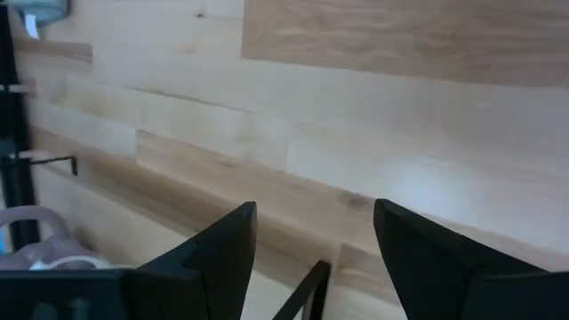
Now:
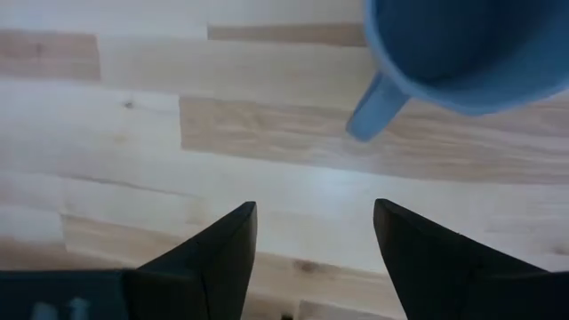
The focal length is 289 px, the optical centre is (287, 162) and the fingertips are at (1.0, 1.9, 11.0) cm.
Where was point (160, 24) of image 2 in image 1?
out of view
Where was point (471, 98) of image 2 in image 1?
out of view
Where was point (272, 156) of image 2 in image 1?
[329, 61]
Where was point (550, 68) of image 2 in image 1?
out of view
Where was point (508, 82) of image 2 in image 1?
out of view
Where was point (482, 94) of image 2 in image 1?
out of view
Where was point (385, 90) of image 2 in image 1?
out of view
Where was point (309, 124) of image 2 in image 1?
[375, 19]
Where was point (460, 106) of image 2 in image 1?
out of view
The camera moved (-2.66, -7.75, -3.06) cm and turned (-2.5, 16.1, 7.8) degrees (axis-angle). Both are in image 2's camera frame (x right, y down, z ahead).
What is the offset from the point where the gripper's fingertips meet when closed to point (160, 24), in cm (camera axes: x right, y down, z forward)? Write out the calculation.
In image 1: out of view, so can't triangulate
Estimated depth ≈ 22.8 cm
Right of the camera = (x - centre x) · depth / focal length = (160 - 287) · 22.8 / 289 = -10.0 cm
Down from the camera = (y - centre y) · depth / focal length = (24 - 162) · 22.8 / 289 = -10.9 cm
From the fingertips = (right, down, depth) - fingertips = (-10.0, -10.9, 22.8) - (1.0, 1.9, 11.0) = (-11.0, -12.8, 11.8) cm
Is that point where the fingertips would close? no
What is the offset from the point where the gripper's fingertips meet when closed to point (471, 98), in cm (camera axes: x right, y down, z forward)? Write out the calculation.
In image 1: out of view, so can't triangulate
Estimated depth ≈ 11.8 cm
Right of the camera = (x - centre x) · depth / focal length = (471 - 287) · 11.8 / 289 = 7.5 cm
Down from the camera = (y - centre y) · depth / focal length = (98 - 162) · 11.8 / 289 = -2.6 cm
From the fingertips = (right, down, depth) - fingertips = (7.5, -2.6, 11.8) - (1.0, 1.9, 11.0) = (6.5, -4.5, 0.8) cm
Is that point where the fingertips would close? no
